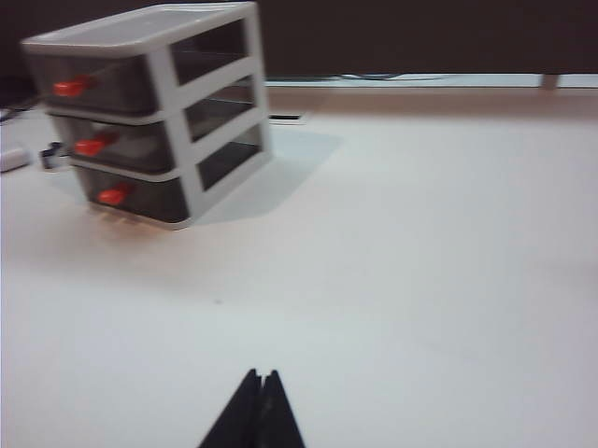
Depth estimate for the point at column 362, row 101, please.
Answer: 0.617 m
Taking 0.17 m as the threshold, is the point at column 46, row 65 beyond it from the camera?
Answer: yes
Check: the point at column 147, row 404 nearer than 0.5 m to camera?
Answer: yes
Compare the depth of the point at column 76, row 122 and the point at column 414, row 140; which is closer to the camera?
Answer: the point at column 76, row 122
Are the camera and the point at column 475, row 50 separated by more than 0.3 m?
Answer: yes
